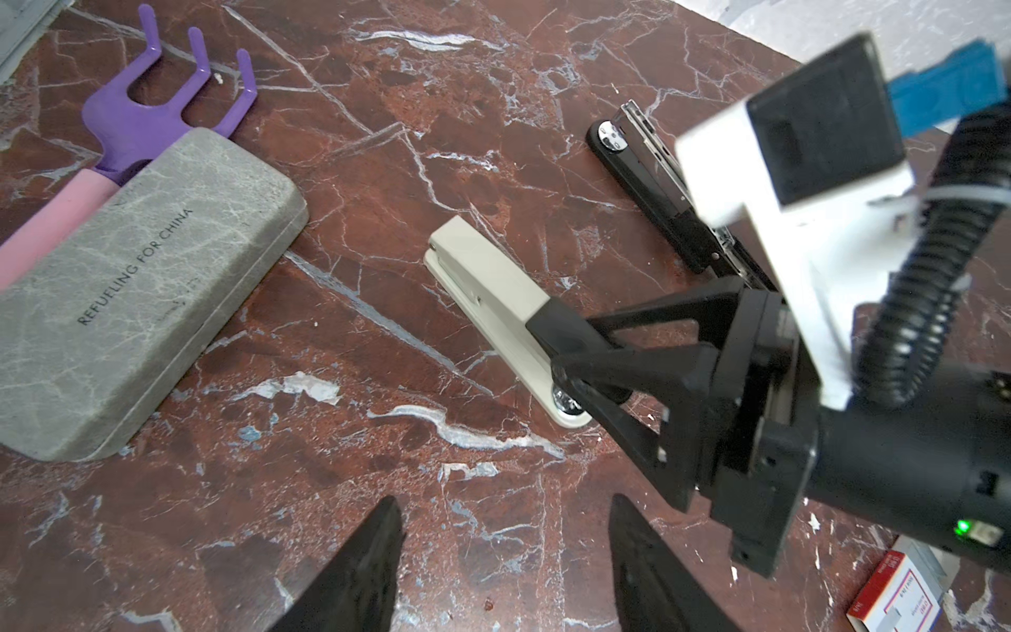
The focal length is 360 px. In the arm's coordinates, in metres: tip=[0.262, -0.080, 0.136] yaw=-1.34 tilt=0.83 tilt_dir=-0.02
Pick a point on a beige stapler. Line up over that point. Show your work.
Beige stapler: at (487, 279)
Going straight down, the gripper lands at: (443, 478)
Offset right in the image ≈ 0.015 m
Offset up in the image ≈ 0.102 m
Image right, in the arm's axes = (cos(yaw), sin(yaw)) = (cos(-1.34), sin(-1.34)) = (0.229, -0.973)
Image up, in the arm's axes = (-sin(yaw), cos(yaw)) = (0.973, 0.229)
Move = offset right × image right + offset up × image up = 0.015 × (0.229, -0.973) + 0.102 × (0.973, 0.229) = (0.103, 0.009) m
New position = tip + move = (0.262, -0.080) + (0.103, 0.009) = (0.365, -0.071) m
Length of the move = √(0.103² + 0.009²) = 0.103 m
Lined up already (within 0.02 m)? 0.103 ≥ 0.02, so no
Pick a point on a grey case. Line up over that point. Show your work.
Grey case: at (137, 285)
Going straight down, the gripper lands at: (443, 478)
Offset right in the image ≈ -0.156 m
Offset up in the image ≈ 0.088 m
Image right, in the arm's axes = (cos(yaw), sin(yaw)) = (cos(-1.34), sin(-1.34)) = (0.229, -0.973)
Image up, in the arm's axes = (-sin(yaw), cos(yaw)) = (0.973, 0.229)
Move = offset right × image right + offset up × image up = -0.156 × (0.229, -0.973) + 0.088 × (0.973, 0.229) = (0.050, 0.172) m
New position = tip + move = (0.262, -0.080) + (0.050, 0.172) = (0.312, 0.092) m
Length of the move = √(0.050² + 0.172²) = 0.179 m
Lined up already (within 0.02 m)? 0.179 ≥ 0.02, so no
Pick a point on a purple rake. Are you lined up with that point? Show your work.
Purple rake: at (142, 128)
Going straight down, the gripper lands at: (443, 478)
Offset right in the image ≈ -0.193 m
Offset up in the image ≈ 0.191 m
Image right, in the arm's axes = (cos(yaw), sin(yaw)) = (cos(-1.34), sin(-1.34)) = (0.229, -0.973)
Image up, in the arm's axes = (-sin(yaw), cos(yaw)) = (0.973, 0.229)
Move = offset right × image right + offset up × image up = -0.193 × (0.229, -0.973) + 0.191 × (0.973, 0.229) = (0.142, 0.232) m
New position = tip + move = (0.262, -0.080) + (0.142, 0.232) = (0.404, 0.152) m
Length of the move = √(0.142² + 0.232²) = 0.272 m
Lined up (within 0.02 m)? 0.272 ≥ 0.02, so no
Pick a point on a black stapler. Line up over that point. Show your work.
Black stapler: at (640, 180)
Going straight down, the gripper lands at: (443, 478)
Offset right in the image ≈ 0.159 m
Offset up in the image ≈ 0.221 m
Image right, in the arm's axes = (cos(yaw), sin(yaw)) = (cos(-1.34), sin(-1.34)) = (0.229, -0.973)
Image up, in the arm's axes = (-sin(yaw), cos(yaw)) = (0.973, 0.229)
Move = offset right × image right + offset up × image up = 0.159 × (0.229, -0.973) + 0.221 × (0.973, 0.229) = (0.251, -0.104) m
New position = tip + move = (0.262, -0.080) + (0.251, -0.104) = (0.513, -0.184) m
Length of the move = √(0.251² + (-0.104)²) = 0.272 m
Lined up already (within 0.02 m)? 0.272 ≥ 0.02, so no
